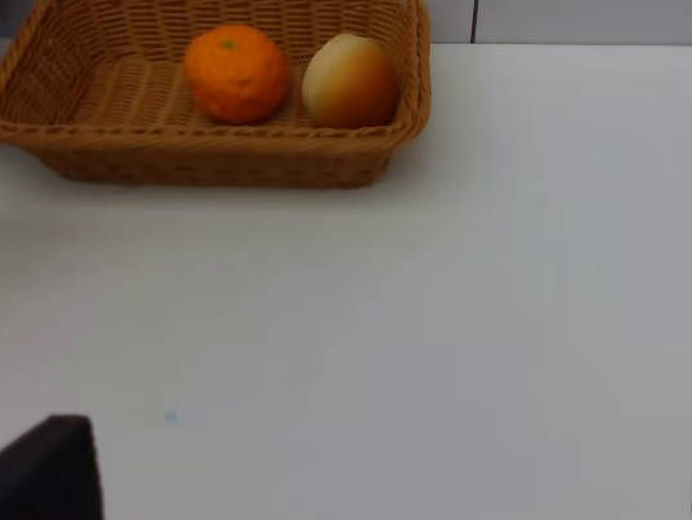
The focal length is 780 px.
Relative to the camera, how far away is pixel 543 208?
0.540m

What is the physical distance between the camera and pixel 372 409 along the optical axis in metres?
0.434

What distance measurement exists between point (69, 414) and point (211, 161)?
0.606 feet

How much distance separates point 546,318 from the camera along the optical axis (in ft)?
1.553

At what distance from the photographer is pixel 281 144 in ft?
1.626

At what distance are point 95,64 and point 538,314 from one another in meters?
0.416

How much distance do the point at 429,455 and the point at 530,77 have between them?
1.192 ft

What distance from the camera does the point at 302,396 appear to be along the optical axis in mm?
441

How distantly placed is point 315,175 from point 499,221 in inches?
5.14

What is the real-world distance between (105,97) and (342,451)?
36.3 centimetres

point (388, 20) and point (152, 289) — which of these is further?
point (388, 20)

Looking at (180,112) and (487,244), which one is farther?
(180,112)

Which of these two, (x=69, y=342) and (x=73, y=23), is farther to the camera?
(x=73, y=23)

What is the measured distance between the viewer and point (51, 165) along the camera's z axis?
1.800 feet

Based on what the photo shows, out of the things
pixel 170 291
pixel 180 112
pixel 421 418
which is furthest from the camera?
pixel 180 112

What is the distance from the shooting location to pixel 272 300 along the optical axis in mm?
490

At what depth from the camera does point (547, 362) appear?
45.1 cm

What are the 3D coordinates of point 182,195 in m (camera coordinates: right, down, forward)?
(-0.116, -0.046, 0.559)

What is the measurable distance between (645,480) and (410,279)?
0.589ft

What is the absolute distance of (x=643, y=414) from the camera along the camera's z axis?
0.426 m

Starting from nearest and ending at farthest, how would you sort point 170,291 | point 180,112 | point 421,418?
1. point 421,418
2. point 170,291
3. point 180,112

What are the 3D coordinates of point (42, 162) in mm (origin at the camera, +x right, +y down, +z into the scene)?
(-209, -67, 548)

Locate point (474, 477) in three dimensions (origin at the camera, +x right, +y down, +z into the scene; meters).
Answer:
(0.066, 0.112, 0.404)
